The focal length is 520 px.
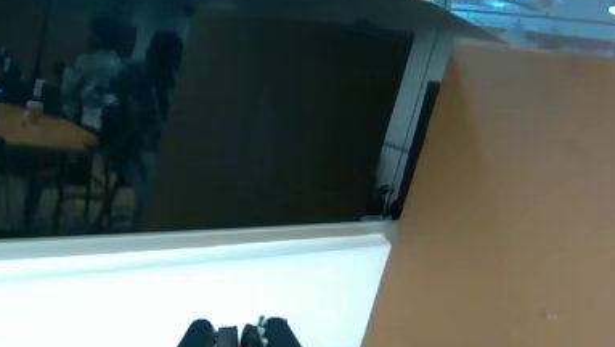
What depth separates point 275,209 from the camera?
87.1 cm

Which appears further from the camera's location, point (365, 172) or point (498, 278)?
point (365, 172)

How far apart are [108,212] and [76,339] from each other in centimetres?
15.6

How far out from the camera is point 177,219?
2.367 ft

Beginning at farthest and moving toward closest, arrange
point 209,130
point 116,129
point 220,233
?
point 220,233 > point 209,130 > point 116,129

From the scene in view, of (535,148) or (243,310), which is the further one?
(535,148)

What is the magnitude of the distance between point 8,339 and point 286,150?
480 mm

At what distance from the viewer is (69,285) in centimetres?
56.8

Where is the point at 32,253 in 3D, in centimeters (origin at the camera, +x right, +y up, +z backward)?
(-30.2, -8.8, -54.0)

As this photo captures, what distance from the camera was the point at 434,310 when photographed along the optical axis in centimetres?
101.9

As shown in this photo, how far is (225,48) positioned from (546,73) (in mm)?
538

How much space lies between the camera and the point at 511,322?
0.930 meters

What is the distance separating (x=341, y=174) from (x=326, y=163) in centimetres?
5.4

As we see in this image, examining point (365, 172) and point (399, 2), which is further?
point (365, 172)

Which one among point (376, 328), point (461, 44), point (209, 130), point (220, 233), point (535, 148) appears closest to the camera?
point (209, 130)

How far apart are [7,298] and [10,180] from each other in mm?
125

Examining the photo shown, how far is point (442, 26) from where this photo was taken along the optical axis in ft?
3.536

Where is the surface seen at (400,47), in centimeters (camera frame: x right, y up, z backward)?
(16.8, 23.5, -99.3)

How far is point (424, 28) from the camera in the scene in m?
1.032

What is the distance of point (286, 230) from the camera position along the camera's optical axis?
34.81 inches

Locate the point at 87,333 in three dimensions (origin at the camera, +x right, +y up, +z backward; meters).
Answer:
(-0.267, -0.194, -0.606)

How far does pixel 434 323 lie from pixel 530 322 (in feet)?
0.565

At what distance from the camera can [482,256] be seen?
96.3 centimetres
